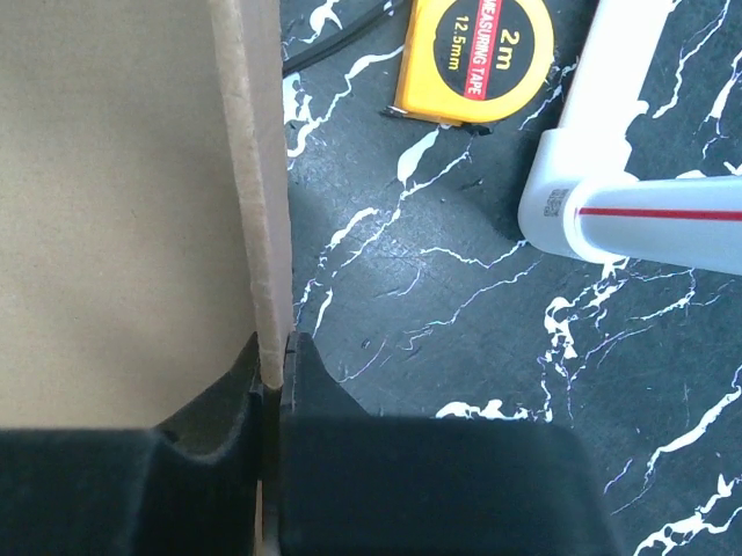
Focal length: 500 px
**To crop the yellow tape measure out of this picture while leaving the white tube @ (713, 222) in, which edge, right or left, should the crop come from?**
Left.

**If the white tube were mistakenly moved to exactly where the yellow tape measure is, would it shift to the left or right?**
Left.

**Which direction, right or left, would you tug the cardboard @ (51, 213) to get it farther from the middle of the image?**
Left.

